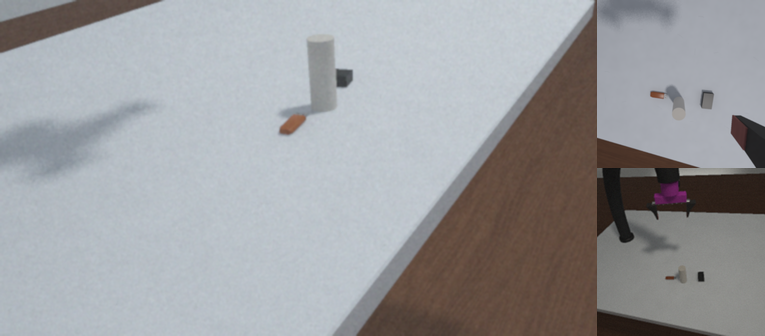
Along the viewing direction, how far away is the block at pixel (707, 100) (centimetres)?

around 35.8 cm

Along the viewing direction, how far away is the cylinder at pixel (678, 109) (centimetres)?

around 29.0 cm

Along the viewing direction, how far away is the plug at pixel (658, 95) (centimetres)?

around 36.0 cm

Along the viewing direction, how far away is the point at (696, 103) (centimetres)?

around 37.4 cm

